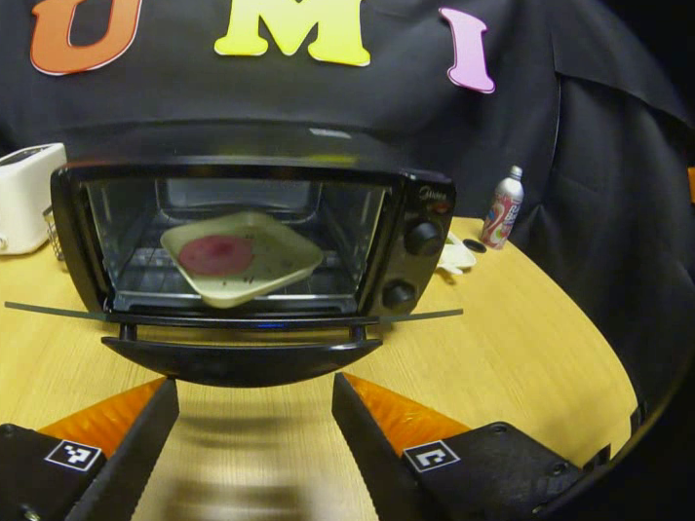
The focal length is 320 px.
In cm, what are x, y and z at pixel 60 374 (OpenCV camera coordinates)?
(-24.4, 12.4, 17.1)

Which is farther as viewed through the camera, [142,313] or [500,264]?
[500,264]

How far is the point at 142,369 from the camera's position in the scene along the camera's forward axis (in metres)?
0.214

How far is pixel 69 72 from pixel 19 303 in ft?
1.750

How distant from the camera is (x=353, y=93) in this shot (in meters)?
0.572

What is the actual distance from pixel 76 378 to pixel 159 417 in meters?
0.178

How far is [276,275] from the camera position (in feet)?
0.879

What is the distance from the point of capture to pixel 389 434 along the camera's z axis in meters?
0.098

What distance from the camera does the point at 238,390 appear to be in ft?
0.747

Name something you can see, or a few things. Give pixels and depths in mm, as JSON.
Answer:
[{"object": "white toaster", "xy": [16, 198], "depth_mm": 219}, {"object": "plate", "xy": [242, 257], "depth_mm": 282}, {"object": "can", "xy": [503, 209], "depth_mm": 523}, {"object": "oven door", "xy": [237, 319], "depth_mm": 257}]

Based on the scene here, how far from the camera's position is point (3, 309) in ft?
0.605

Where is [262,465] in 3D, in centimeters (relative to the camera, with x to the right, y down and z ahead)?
(-4.8, 17.0, 17.5)

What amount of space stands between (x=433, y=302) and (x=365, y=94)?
49.8 centimetres

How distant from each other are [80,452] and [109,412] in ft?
0.125

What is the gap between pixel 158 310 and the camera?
239 millimetres

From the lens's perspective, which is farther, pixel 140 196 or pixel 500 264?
pixel 500 264

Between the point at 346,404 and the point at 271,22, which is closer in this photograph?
the point at 346,404

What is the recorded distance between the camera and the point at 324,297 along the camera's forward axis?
285 mm
